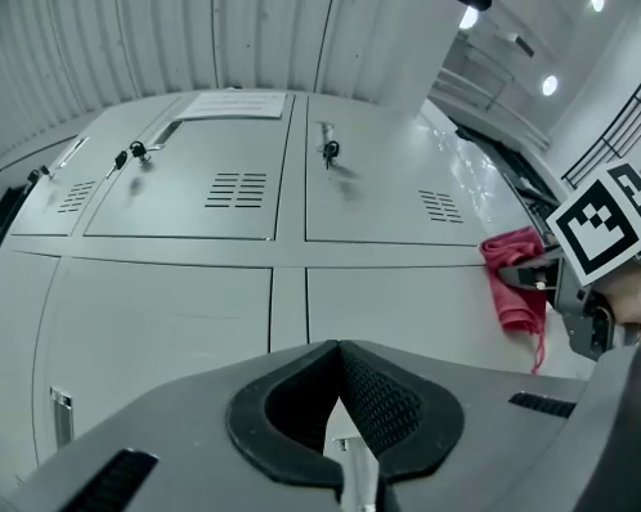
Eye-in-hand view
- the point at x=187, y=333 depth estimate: 14.1 cm.
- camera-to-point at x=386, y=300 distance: 17.9 cm.
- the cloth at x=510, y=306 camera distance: 17.1 cm.
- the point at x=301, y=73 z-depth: 103.0 cm.
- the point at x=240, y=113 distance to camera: 30.0 cm.
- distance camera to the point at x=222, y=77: 97.9 cm.
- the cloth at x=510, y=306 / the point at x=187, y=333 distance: 33.7 cm.
